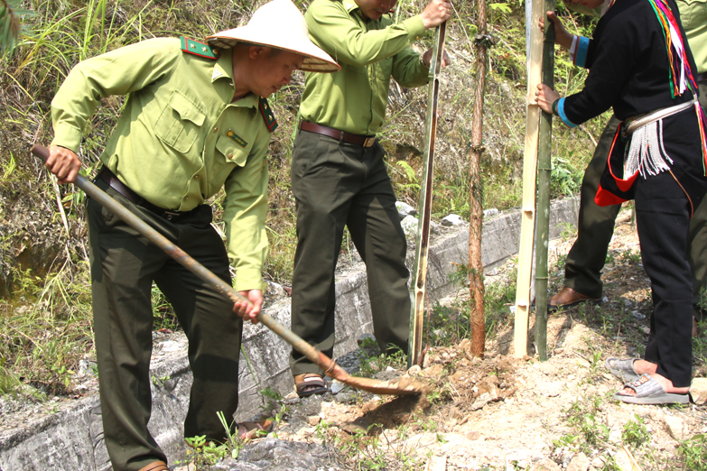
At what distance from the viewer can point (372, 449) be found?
317cm

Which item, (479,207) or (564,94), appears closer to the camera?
(479,207)

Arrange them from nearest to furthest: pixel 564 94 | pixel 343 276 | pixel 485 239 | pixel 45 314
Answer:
pixel 45 314, pixel 343 276, pixel 485 239, pixel 564 94

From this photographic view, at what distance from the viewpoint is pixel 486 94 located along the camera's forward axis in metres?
8.05

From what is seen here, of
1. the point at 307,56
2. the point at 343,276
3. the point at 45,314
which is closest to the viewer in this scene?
the point at 307,56

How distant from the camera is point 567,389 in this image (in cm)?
361

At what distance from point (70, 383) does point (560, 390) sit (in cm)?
228

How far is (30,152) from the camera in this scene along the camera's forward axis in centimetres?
405

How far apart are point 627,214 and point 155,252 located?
5026mm

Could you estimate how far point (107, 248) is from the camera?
2886 mm

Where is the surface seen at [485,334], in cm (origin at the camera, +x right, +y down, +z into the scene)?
(73, 55, 417)

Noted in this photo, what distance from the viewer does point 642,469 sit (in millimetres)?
2969

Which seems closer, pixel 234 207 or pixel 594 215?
pixel 234 207

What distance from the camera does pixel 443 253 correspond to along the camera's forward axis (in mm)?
5541

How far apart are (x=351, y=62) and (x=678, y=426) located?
2.19 meters

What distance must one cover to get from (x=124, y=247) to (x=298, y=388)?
129cm

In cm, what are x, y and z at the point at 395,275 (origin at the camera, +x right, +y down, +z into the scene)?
(23, 22, 402)

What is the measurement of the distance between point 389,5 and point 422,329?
1.69 meters

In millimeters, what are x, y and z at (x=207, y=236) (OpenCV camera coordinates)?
(-636, 5, 3163)

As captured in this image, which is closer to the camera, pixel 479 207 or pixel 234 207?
pixel 234 207

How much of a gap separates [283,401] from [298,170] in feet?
4.02

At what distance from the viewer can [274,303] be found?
4.30 m

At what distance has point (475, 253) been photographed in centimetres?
380
